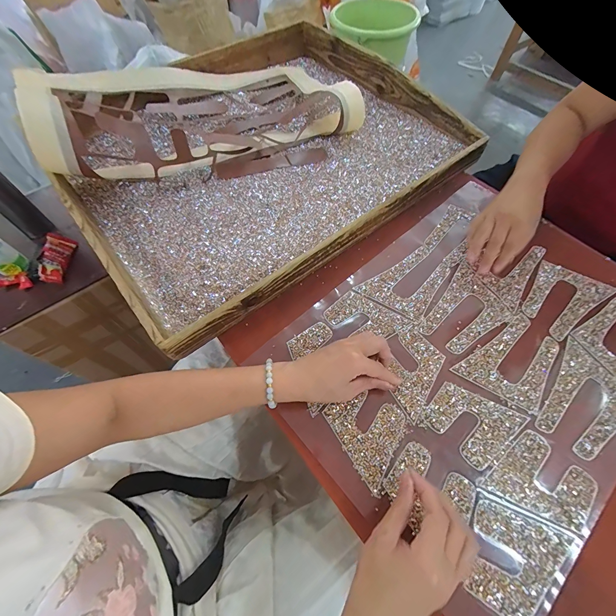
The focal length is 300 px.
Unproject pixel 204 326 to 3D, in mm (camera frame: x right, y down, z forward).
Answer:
(-140, 25, 400)

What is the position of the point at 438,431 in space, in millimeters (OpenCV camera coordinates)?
(166, 157, 377)

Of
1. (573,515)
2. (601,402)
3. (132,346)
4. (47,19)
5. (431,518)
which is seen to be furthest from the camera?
(47,19)

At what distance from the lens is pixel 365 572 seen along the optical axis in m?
0.27

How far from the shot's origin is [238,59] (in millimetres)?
722

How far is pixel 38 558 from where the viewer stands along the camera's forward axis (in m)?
0.18

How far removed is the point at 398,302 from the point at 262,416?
1.032ft

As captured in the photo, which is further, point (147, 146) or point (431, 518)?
point (147, 146)

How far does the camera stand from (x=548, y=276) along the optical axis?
18.94 inches

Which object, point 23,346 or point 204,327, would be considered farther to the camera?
point 23,346

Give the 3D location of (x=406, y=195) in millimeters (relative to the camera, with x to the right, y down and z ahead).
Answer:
(171, -197, 517)

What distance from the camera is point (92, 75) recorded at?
59.9cm

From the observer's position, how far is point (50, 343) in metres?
0.71

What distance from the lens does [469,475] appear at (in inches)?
13.92

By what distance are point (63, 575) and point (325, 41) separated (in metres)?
1.00

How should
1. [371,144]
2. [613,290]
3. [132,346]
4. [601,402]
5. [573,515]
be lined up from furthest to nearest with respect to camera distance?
[132,346]
[371,144]
[613,290]
[601,402]
[573,515]

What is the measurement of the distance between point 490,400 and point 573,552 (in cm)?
16.3

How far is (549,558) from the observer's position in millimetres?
315

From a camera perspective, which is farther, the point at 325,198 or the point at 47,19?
the point at 47,19

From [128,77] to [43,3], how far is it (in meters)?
1.22

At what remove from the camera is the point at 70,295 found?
67.2cm

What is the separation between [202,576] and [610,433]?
0.53 meters

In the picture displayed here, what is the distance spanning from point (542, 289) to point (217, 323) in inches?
19.90
